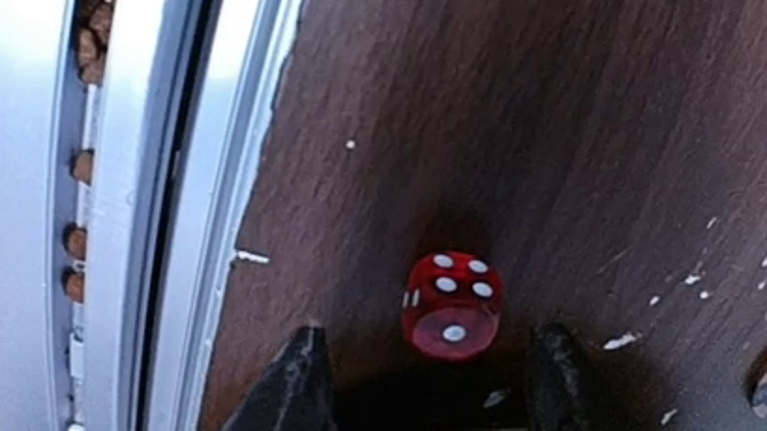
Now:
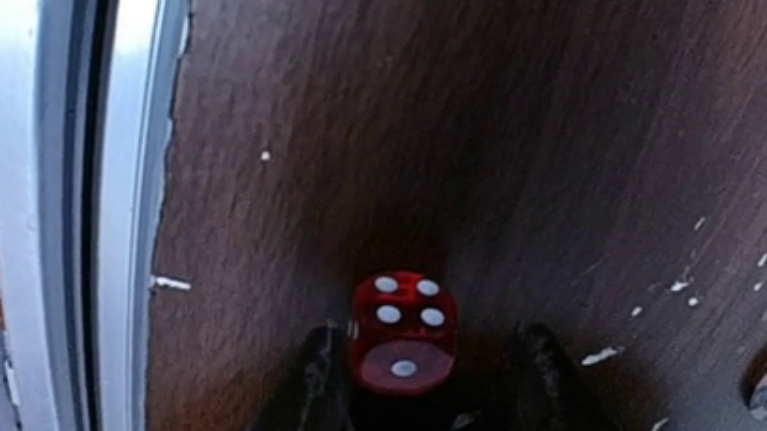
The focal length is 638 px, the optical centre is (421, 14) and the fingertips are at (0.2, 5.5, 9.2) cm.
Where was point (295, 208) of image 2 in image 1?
[370, 192]
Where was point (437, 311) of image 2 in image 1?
[486, 285]
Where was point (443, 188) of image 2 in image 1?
[497, 178]
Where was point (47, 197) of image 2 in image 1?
[145, 177]
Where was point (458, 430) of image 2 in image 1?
[490, 407]
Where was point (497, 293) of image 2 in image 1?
[536, 275]
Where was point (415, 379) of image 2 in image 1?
[462, 344]
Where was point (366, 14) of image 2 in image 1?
[446, 27]
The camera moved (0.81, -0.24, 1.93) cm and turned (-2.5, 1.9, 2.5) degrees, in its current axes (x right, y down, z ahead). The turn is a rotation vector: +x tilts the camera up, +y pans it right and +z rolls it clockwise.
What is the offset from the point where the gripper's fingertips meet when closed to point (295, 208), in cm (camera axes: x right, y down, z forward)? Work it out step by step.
Same point in image 1: (370, 192)
Lens distortion: small
Without the rotation = (370, 192) rotated by (2.5, -1.9, -2.5) degrees = (356, 165)
Shift in x = 356 − 295 = 61 px
Pixels from centre = 356 − 421 = -65 px
Depth = (focal length × move right − pixels from centre × move ahead) / shift = (638 × 0.81 − (-65) × 1.93) / 61 = (516.78 − (-125.45)) / 61 = 642.23 / 61 = 10.5 cm
Right of the camera ≈ -2.2 cm
Down from the camera ≈ 3.4 cm
From the fingertips = (right, down, depth) − fingertips = (-2.2, 3.4, 10.5) − (0.2, 5.5, 9.2) = (-2.4, -2.1, 1.3) cm
Is that point where the fingertips would close? no
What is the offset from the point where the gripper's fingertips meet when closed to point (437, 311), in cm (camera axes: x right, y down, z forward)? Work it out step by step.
Same point in image 1: (486, 285)
Lens distortion: large, but it mostly cancels out here
Without the rotation = (486, 285) rotated by (2.5, -1.9, -2.5) degrees = (475, 249)
Shift in y = 249 − 311 = -62 px
Pixels from centre = 249 − 14 = 235 px
Depth = (focal length × move down − pixels from centre × move ahead) / shift = (638 × (-0.24) − 235 × 1.93) / (-62) = (-153.12 − 453.55) / (-62) = -606.67 / (-62) = 9.8 cm
Right of the camera ≈ 0.3 cm
Down from the camera ≈ 4.9 cm
From the fingertips = (right, down, depth) − fingertips = (0.3, 4.9, 9.8) − (0.2, 5.5, 9.2) = (0.1, -0.6, 0.6) cm
Is that point where the fingertips would close? maybe
